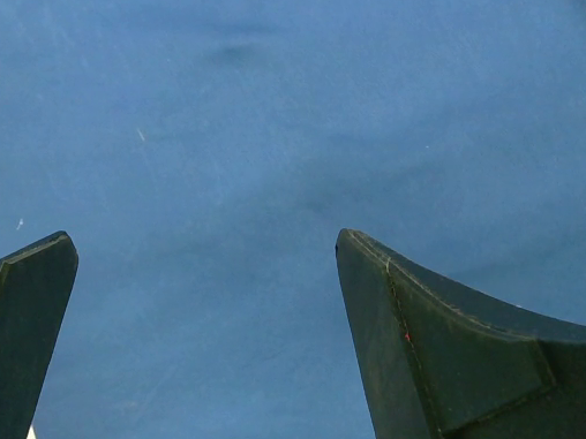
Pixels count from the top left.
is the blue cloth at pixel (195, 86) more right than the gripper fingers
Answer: nope
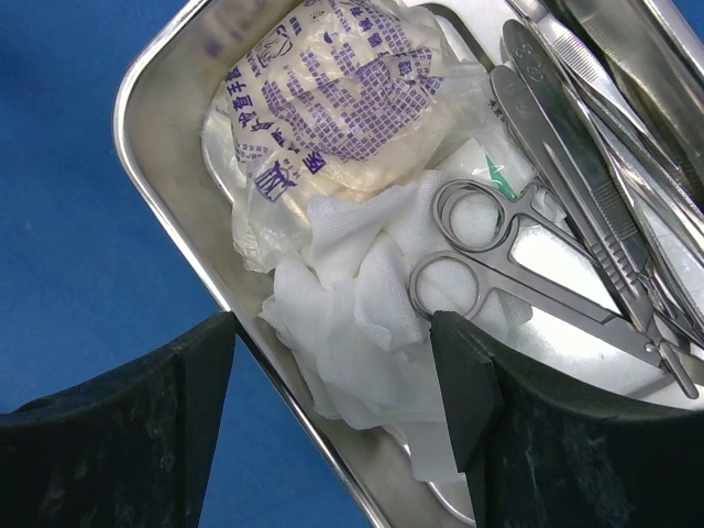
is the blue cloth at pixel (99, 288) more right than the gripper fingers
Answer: nope
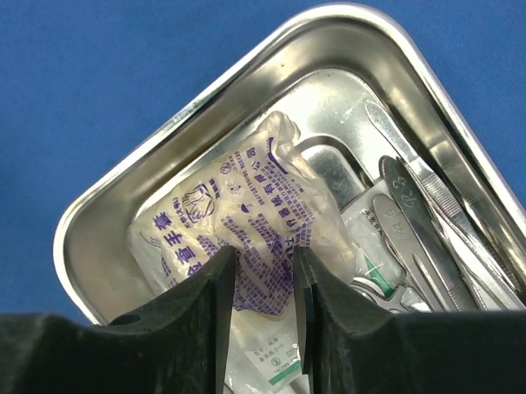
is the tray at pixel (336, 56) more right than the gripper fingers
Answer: yep
